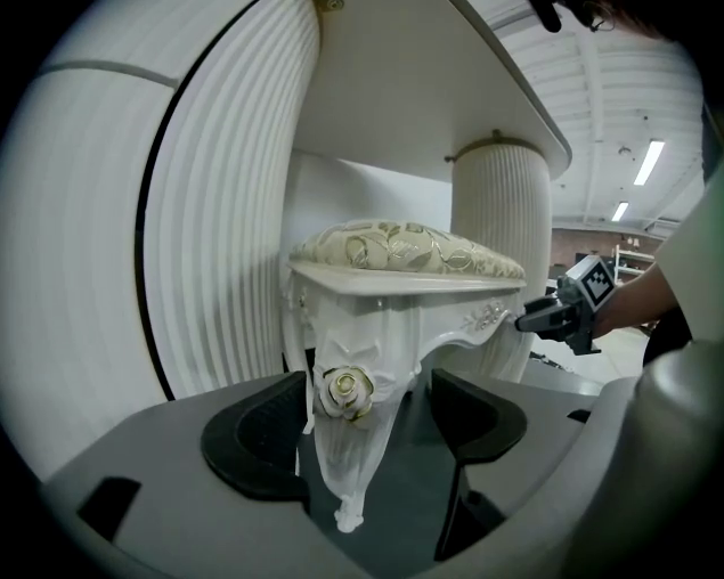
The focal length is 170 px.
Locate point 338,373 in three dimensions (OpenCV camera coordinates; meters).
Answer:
(-0.012, 0.042, 0.081)

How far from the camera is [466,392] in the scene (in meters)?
0.056

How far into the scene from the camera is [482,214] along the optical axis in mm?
334

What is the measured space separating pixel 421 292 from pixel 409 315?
15 mm

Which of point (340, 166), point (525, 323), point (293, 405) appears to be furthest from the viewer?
point (340, 166)

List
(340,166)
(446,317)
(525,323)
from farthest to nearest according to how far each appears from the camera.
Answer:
(340,166), (525,323), (446,317)

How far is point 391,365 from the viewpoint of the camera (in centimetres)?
8.7

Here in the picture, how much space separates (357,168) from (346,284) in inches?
22.94

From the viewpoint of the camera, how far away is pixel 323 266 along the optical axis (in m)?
0.111

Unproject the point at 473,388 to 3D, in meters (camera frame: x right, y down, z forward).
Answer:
(0.046, 0.041, 0.058)

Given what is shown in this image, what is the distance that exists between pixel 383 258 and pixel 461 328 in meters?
0.100

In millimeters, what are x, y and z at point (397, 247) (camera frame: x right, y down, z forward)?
(18, -22, 88)

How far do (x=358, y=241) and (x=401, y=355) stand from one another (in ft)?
0.221

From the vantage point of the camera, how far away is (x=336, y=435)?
0.078m

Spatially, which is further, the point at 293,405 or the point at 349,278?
the point at 349,278

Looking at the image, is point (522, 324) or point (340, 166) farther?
point (340, 166)

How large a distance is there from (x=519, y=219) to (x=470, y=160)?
20.0 cm

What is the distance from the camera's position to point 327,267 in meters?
0.109

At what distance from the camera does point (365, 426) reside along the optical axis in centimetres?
7.7

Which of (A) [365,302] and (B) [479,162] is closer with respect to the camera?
(A) [365,302]

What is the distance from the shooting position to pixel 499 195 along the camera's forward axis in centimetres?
28.8

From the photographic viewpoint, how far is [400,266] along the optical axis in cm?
8.9

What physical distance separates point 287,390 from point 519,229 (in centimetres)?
44.8
